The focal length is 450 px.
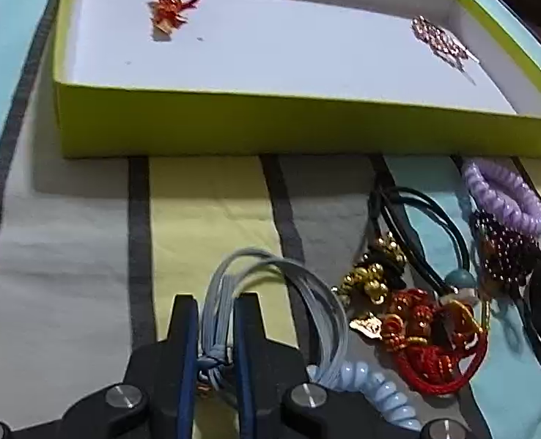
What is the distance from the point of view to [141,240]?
5.61 inches

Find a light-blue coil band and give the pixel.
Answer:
[388, 394]

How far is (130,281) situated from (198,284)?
2.1cm

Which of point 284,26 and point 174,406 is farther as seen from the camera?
point 284,26

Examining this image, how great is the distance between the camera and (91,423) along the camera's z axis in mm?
66

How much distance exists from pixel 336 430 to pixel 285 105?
11.5cm

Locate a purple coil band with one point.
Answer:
(506,193)

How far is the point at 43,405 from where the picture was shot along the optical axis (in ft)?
0.34

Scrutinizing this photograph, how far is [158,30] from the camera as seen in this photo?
21.0 cm

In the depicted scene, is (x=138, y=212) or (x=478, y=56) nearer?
(x=138, y=212)

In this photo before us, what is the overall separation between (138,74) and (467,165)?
6.25 inches

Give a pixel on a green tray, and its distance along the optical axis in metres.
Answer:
[294,124], 0.166 metres

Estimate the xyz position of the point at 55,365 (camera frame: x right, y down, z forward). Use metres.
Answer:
(-0.059, 0.042, 0.112)

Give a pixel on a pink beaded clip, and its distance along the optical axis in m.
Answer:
[440,39], 0.287 m

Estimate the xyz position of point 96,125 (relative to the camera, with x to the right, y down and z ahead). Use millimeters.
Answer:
(-59, -32, 143)

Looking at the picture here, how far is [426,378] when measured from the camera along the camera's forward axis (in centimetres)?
13.5

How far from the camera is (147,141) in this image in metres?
0.15

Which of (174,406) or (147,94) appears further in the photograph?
(147,94)

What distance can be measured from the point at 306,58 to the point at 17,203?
16.1 cm

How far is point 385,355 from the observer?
0.464ft

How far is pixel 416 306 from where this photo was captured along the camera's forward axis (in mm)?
147
